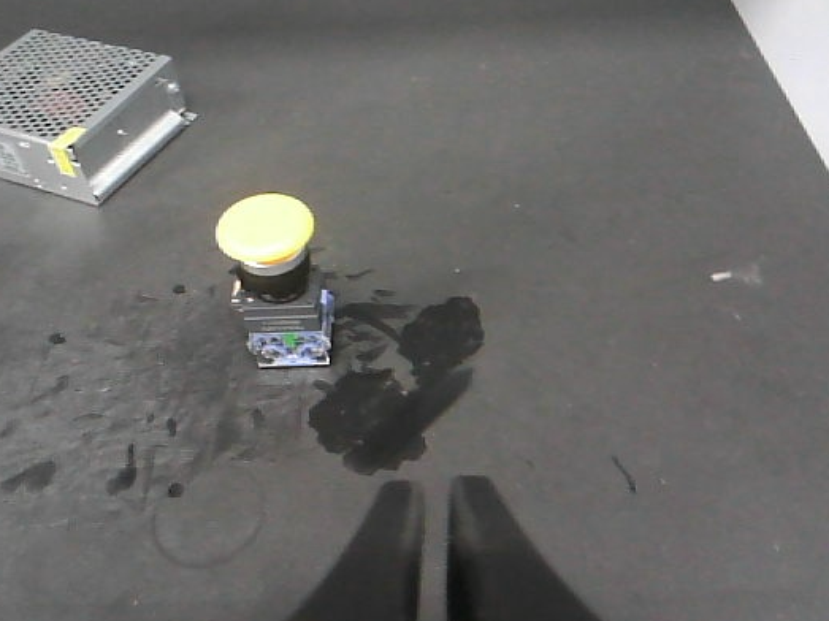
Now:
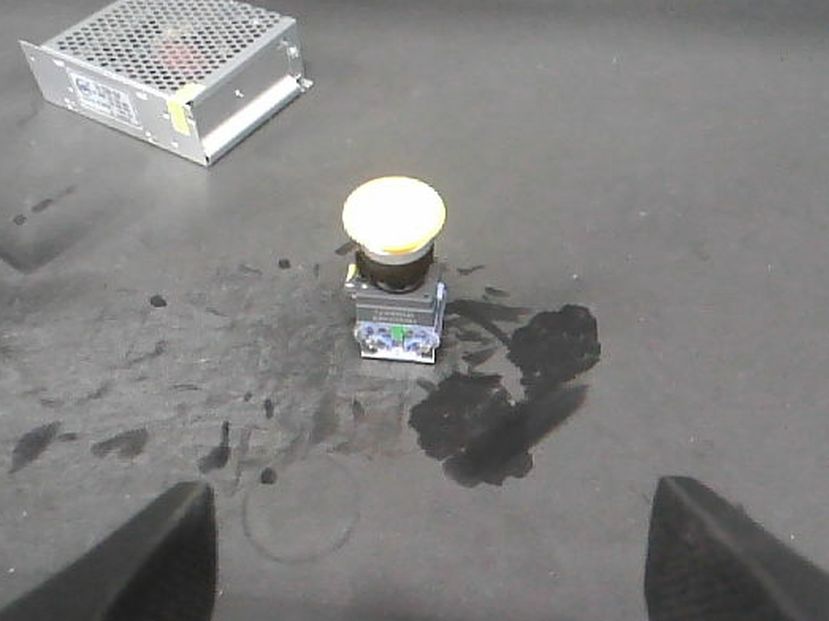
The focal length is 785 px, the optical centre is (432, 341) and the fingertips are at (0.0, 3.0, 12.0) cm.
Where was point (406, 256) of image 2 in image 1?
[281, 266]
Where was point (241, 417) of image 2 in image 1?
[145, 438]
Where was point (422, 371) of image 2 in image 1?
[318, 374]
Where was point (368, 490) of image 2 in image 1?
[272, 490]
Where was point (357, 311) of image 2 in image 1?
[246, 324]
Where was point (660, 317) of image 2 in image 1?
[536, 299]
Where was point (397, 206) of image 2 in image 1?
[266, 221]
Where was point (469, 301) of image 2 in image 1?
[360, 304]
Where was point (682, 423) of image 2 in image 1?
[561, 392]
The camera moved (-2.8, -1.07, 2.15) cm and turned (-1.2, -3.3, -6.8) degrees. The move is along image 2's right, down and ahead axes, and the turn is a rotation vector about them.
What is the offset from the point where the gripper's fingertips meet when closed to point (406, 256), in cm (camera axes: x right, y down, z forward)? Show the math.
In image 1: (281, 266)
Lens distortion: small
Without the rotation = (281, 266) rotated by (1.2, 3.3, 6.8) degrees = (338, 236)
Parallax in x = 338 − 406 = -68 px
Pixels from centre = 338 − 432 = -94 px
Depth = (focal length × move right − pixels from centre × move ahead) / parallax = (785 × (-2.8) − (-94) × 2.15) / (-68) = (-2198 − (-202.1)) / (-68) = -1995.9 / (-68) = 29.4 cm
Right of the camera = (x − centre x) × depth / focal length = (406 − 432) × 29.4 / 785 = -1.0 cm
Down from the camera = (y − centre y) × depth / focal length = (256 − 341) × 29.4 / 785 = -3.2 cm
Offset = (right, down, depth) − fingertips = (-1.0, -3.2, 29.4) − (0.0, 3.0, 12.0) = (-1.0, -6.2, 17.4) cm
Would the fingertips close on that exact spot? no
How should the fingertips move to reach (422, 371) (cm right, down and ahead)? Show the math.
In image 1: (318, 374)
Lens distortion: small
Without the rotation = (318, 374) rotated by (1.2, 3.3, 6.8) degrees = (362, 346)
Parallax in x = 362 − 422 = -60 px
Pixels from centre = 362 − 432 = -70 px
Depth = (focal length × move right − pixels from centre × move ahead) / parallax = (785 × (-2.8) − (-70) × 2.15) / (-60) = (-2198 − (-150.5)) / (-60) = -2047.5 / (-60) = 34.1 cm
Right of the camera = (x − centre x) × depth / focal length = (422 − 432) × 34.1 / 785 = -0.4 cm
Down from the camera = (y − centre y) × depth / focal length = (371 − 341) × 34.1 / 785 = 1.3 cm
Offset = (right, down, depth) − fingertips = (-0.4, 1.3, 34.1) − (0.0, 3.0, 12.0) = (-0.4, -1.7, 22.1) cm
Would the fingertips close on that exact spot? no
